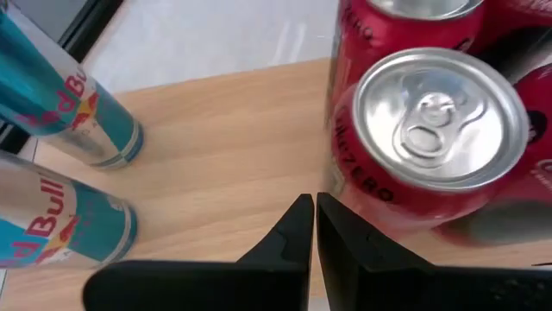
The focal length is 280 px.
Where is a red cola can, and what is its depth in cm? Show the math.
Location: (429, 128)
Opposite edges: (349, 89), (497, 190)
Apparent size = √((497 - 349)² + (190 - 89)²) = 179 px
Real size ≈ 5.4 cm
Distance = focal length · real size / apparent size = 280 · 5.4 / 179 = 8.4 cm
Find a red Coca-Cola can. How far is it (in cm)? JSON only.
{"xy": [384, 27], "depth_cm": 11.8}
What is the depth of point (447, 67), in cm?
9.2
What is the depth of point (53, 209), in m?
0.135
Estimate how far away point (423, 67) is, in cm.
9.3
